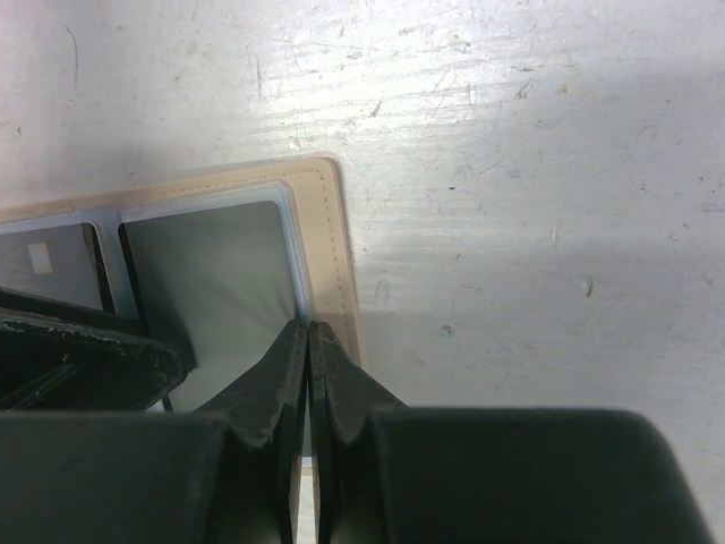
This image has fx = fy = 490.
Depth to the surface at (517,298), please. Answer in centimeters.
13.6 cm, roughly.
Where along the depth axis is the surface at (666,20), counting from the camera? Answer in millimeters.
Somewhere near 112 mm.
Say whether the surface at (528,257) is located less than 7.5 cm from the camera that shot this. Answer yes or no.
no
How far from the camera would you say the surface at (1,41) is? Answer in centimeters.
Estimated at 15.9 cm.
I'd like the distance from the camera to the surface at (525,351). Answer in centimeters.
It's roughly 13.9 cm from the lens.
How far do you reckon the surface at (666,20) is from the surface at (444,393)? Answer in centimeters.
10.6 cm
